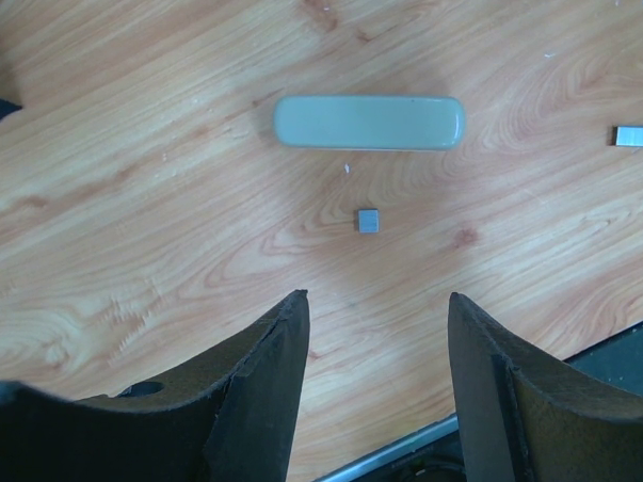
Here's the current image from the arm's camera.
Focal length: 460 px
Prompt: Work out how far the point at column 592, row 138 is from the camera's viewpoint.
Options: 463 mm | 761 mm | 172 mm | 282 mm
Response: 282 mm

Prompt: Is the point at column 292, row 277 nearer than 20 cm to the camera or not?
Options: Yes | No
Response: No

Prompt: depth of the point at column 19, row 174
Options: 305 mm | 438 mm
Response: 305 mm

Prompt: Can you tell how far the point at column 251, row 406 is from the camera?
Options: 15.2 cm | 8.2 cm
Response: 8.2 cm

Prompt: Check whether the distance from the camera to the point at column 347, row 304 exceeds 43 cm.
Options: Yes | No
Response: No

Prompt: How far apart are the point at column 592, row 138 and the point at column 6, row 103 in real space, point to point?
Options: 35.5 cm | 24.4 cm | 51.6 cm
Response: 35.5 cm

